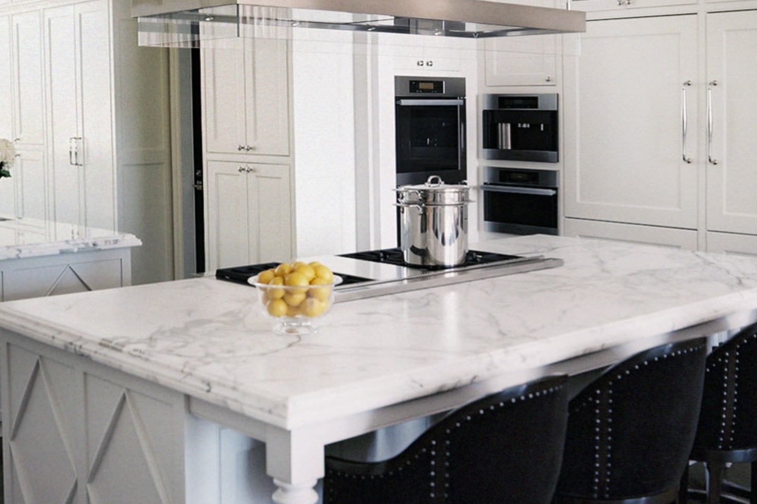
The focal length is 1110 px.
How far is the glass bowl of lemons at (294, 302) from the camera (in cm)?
263.5
